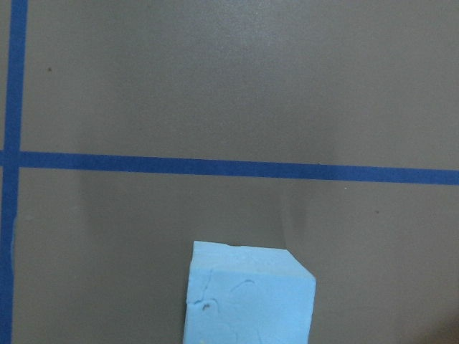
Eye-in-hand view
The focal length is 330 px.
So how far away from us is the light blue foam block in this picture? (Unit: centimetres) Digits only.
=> 15.7
